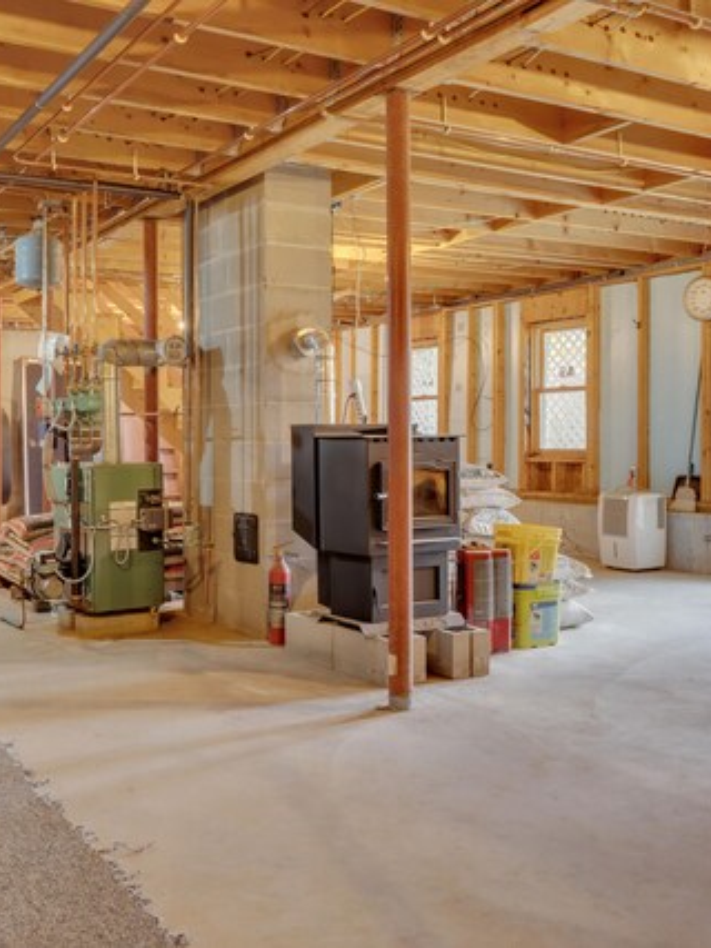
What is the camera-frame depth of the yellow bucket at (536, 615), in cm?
527.3
